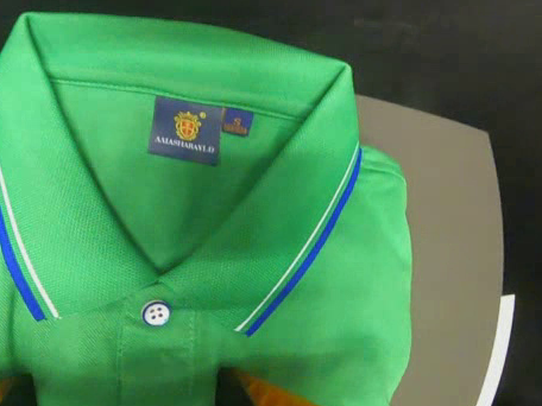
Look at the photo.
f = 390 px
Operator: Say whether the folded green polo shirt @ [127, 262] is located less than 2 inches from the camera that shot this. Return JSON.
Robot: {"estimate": false}
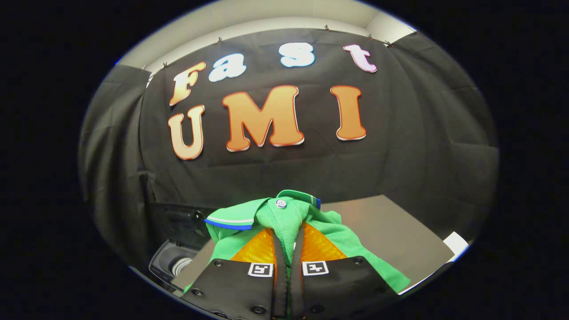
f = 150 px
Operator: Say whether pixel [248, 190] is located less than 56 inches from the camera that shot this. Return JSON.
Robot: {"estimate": true}
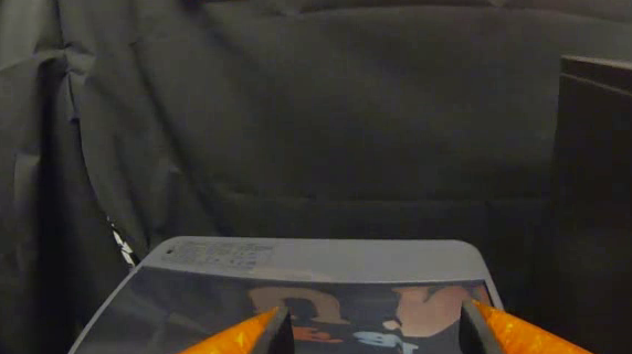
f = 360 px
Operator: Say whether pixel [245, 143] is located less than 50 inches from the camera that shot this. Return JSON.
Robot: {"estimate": true}
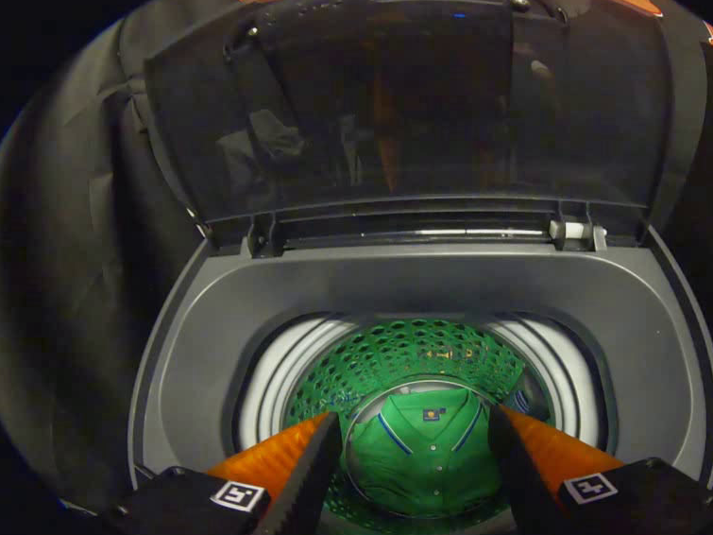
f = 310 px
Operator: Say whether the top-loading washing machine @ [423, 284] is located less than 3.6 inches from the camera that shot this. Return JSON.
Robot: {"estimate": false}
